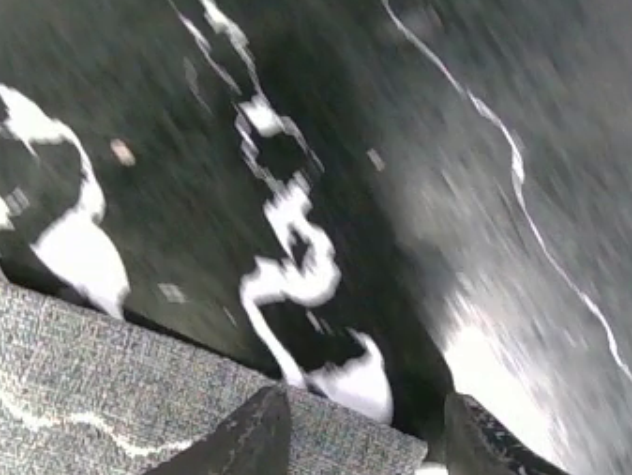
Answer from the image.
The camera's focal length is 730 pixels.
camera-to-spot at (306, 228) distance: 5.9 inches.
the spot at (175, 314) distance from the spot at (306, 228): 1.3 inches.
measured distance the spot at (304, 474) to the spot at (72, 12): 4.0 inches.
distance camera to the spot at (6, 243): 5.9 inches.
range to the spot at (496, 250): 5.9 inches.
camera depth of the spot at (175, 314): 6.0 inches.
